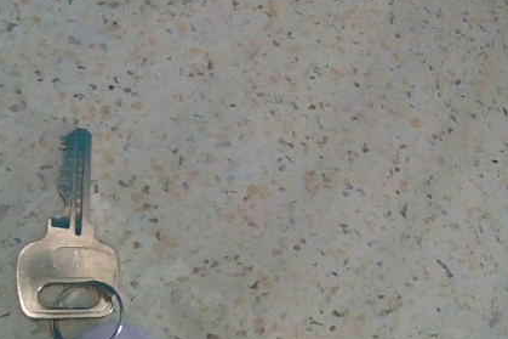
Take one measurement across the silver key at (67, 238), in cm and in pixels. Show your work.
Real size ~ 5.0 cm
Endpoints: (67, 135), (67, 317)
Apparent size = 317 - 135 = 182 px
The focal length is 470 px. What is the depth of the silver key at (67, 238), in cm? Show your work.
Depth = focal length * real size / apparent size = 470 * 5.0 / 182 = 12.9 cm
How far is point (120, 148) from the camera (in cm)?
13.6
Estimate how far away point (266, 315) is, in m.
0.14
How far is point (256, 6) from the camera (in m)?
0.17
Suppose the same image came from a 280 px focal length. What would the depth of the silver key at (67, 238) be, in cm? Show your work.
Depth = focal length * real size / apparent size = 280 * 5.0 / 182 = 7.7 cm
